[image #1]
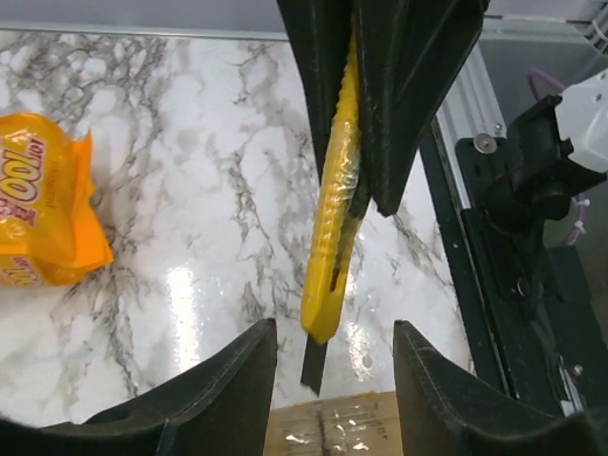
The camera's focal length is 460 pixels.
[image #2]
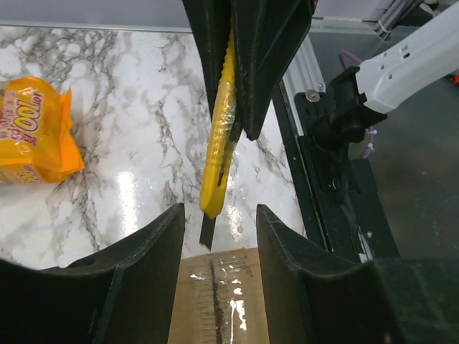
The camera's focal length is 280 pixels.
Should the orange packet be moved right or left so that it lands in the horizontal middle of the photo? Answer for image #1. Right.
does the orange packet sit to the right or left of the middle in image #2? Left.
